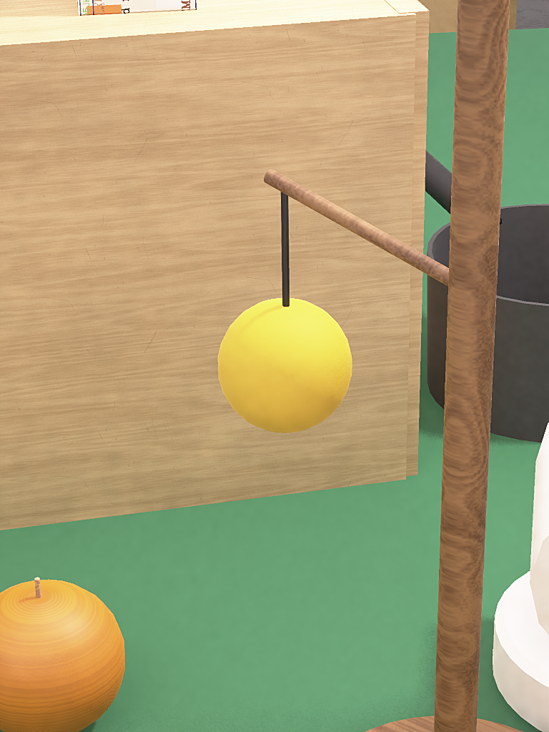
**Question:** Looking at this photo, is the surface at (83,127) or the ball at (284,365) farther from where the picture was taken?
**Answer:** surface at (83,127)

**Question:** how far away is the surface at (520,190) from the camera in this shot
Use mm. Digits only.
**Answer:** 1480

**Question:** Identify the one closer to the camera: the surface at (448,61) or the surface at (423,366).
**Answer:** surface at (423,366)

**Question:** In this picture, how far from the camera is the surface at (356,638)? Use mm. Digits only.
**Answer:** 904

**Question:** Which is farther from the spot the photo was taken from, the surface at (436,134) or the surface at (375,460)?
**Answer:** surface at (436,134)

